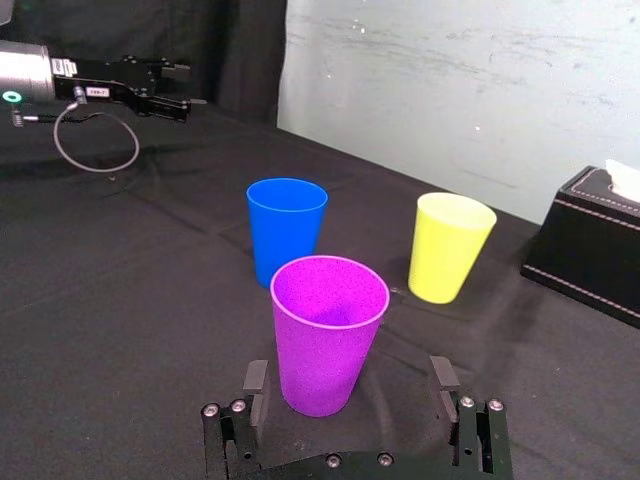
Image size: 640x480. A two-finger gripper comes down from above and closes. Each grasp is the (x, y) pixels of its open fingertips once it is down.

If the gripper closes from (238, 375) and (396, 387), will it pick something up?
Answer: No

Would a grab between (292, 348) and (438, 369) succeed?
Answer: No

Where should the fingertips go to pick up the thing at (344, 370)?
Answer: [[250, 317], [398, 340]]

